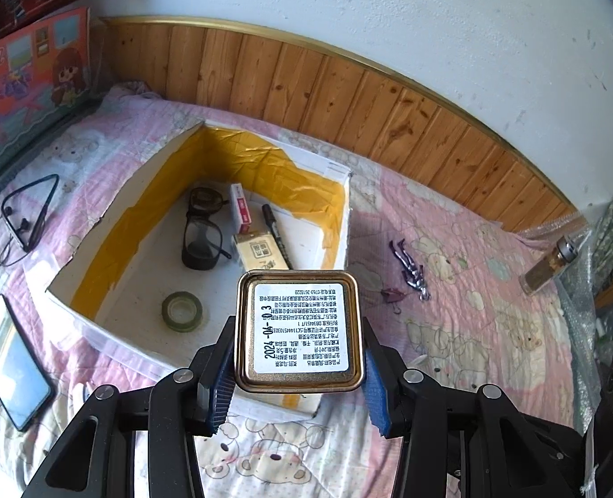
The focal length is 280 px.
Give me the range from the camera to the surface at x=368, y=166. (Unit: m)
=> 0.607 meters
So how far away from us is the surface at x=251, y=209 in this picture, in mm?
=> 417 millimeters
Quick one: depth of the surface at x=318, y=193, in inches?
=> 15.5 inches
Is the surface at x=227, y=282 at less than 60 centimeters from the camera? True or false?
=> true
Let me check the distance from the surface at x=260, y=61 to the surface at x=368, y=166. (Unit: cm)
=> 34.4 centimeters
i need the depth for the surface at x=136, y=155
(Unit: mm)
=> 420 millimeters
